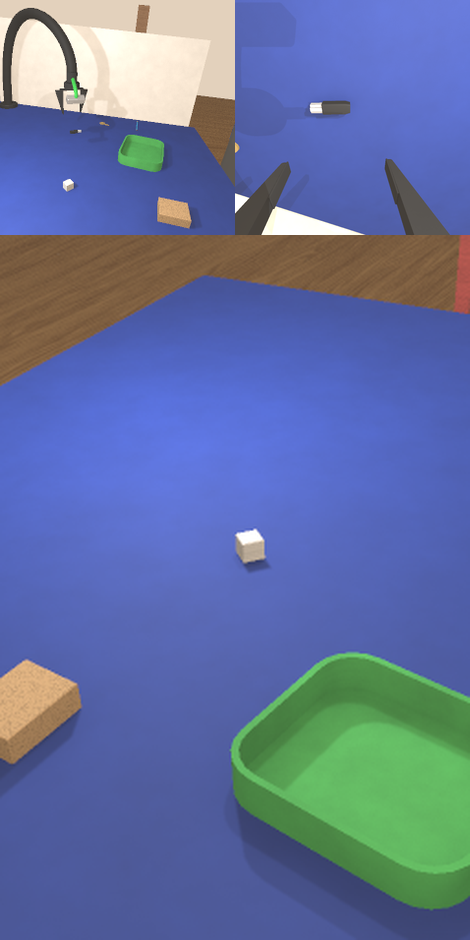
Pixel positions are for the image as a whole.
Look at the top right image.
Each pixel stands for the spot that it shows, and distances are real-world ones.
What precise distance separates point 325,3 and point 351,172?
23.7 centimetres

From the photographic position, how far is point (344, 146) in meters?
0.224

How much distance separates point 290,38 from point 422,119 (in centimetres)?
18.9

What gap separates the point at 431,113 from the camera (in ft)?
0.639

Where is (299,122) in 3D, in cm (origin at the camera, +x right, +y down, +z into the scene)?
(-7.4, 0.6, 20.2)

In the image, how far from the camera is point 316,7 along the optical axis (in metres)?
0.138

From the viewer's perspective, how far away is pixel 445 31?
0.484 ft

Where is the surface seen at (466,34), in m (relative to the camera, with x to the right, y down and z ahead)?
(0.118, -0.086, 0.149)

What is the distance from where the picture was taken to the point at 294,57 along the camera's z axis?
16.0cm

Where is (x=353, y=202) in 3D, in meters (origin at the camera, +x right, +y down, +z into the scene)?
(0.002, 0.174, 0.297)

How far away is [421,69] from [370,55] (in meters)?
0.061

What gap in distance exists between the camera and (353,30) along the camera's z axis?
0.147 m

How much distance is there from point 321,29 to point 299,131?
0.442 feet

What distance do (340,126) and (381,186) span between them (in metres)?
0.150

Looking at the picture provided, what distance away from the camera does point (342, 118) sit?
0.198 meters

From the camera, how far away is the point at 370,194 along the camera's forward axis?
283 mm

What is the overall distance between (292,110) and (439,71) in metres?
0.189

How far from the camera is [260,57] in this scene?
0.525ft
